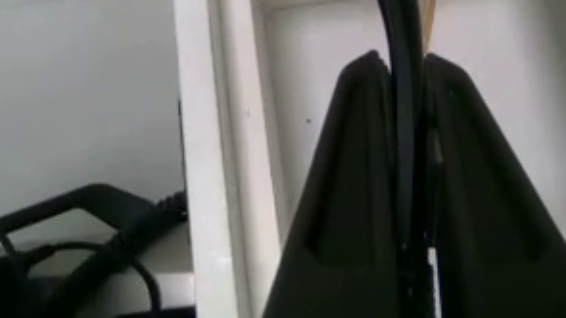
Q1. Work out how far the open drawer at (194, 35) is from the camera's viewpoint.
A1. 31.8 centimeters

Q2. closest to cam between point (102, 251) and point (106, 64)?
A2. Point (102, 251)

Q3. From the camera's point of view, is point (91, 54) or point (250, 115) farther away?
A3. Point (91, 54)

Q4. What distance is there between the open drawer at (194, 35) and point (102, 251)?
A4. 33.2 centimeters

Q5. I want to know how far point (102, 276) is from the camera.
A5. 59.2 centimeters

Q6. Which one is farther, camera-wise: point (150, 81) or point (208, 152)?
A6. Point (150, 81)

